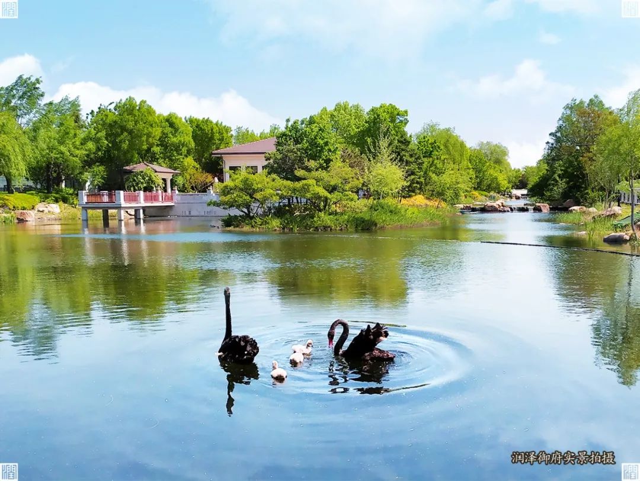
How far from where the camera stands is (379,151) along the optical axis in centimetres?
5028

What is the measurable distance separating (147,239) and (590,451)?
91.5ft

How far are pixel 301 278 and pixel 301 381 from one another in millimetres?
9056

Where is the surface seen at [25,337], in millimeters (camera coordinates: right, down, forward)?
(-5509, 1814, 11242)

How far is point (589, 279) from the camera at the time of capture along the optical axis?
17016 mm

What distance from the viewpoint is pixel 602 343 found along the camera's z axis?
10.3 meters

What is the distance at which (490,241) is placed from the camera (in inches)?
1128

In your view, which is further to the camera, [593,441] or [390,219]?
[390,219]

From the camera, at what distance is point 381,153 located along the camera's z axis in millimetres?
49031

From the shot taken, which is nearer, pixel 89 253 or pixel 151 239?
pixel 89 253

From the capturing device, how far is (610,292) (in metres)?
14.8

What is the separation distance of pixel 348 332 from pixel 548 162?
232ft

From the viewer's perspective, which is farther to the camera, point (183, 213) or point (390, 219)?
point (183, 213)

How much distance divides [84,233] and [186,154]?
35.2 metres

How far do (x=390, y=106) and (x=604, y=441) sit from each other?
5058 centimetres

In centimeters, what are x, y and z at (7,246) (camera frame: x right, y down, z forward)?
(-1489, 27, 2861)

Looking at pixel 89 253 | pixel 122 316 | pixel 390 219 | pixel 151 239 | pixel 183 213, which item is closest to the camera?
pixel 122 316

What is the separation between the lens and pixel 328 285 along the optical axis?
1614 cm

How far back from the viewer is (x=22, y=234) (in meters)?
35.3

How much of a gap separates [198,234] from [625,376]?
27909mm

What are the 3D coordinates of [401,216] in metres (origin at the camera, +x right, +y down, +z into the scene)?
(5.46, -1.61, 40.22)

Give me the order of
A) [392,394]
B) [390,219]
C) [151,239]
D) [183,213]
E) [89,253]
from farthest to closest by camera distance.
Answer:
1. [183,213]
2. [390,219]
3. [151,239]
4. [89,253]
5. [392,394]

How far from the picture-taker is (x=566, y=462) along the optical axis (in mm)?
6352
